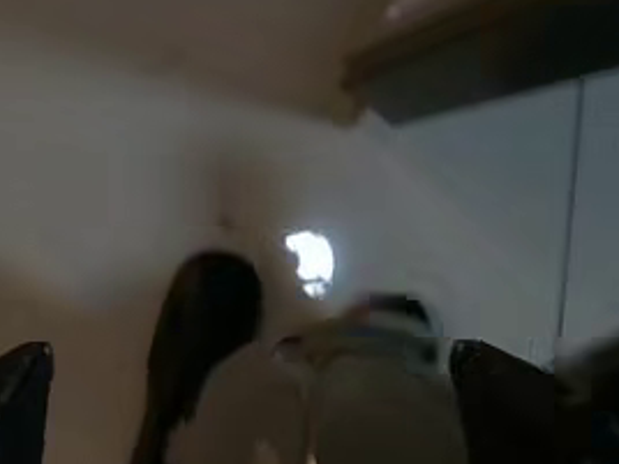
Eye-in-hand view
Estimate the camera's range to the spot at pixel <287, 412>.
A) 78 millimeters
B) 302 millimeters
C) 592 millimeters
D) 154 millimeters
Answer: B)
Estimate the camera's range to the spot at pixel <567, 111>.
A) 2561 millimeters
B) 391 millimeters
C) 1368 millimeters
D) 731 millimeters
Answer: D)
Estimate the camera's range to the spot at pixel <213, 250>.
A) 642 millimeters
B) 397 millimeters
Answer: A)
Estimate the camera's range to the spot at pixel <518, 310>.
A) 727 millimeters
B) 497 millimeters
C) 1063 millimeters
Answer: A)
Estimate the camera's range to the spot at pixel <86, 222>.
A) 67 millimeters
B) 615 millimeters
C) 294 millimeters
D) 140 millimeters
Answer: B)
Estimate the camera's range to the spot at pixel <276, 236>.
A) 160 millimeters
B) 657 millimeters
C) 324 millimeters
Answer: B)
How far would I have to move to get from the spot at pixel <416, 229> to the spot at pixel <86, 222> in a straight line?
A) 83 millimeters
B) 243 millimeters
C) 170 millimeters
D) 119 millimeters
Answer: B)
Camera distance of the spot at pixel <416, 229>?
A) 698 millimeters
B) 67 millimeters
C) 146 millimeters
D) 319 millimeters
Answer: A)
